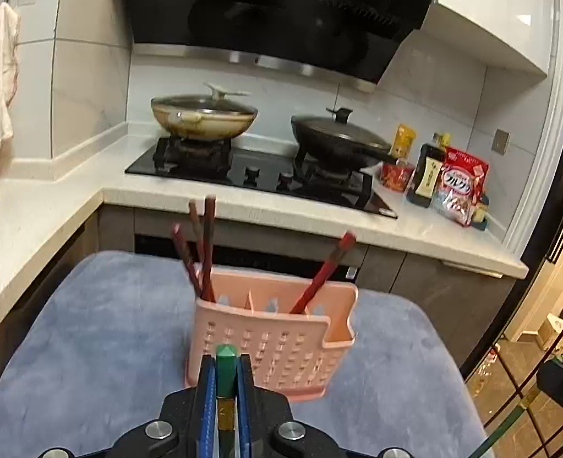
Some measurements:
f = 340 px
Out of the spot at 107,330 and the spot at 98,222, which one is the farther away?

spot at 98,222

So which is further, the spot at 282,142 or the spot at 364,45?

spot at 282,142

Distance of the spot at 468,267 from the lens (metres)? No need to be exact. Leave out the unit.

0.90

Which is the far one, the spot at 381,216 or the spot at 24,347?

spot at 381,216

